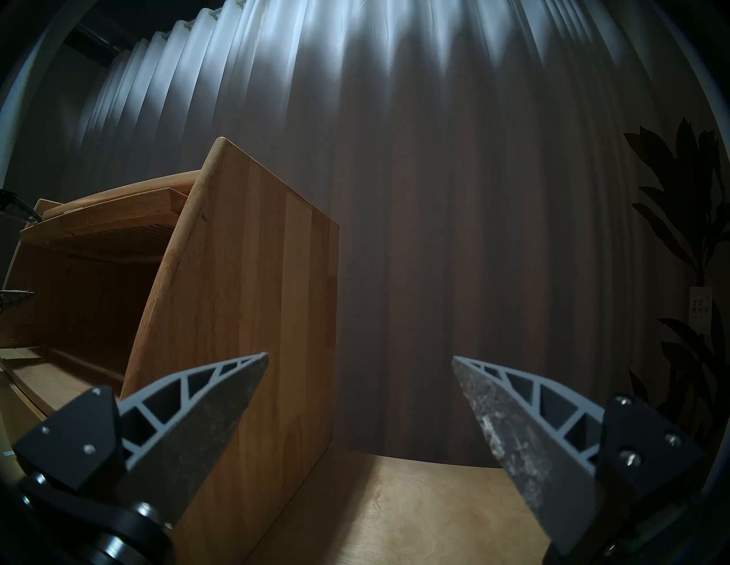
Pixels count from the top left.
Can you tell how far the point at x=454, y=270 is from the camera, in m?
The point at x=454, y=270 has a depth from the camera of 0.918 m.
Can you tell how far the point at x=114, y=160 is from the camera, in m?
The point at x=114, y=160 has a depth from the camera of 1.392 m.
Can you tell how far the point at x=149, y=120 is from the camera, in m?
The point at x=149, y=120 has a depth from the camera of 1.351 m.
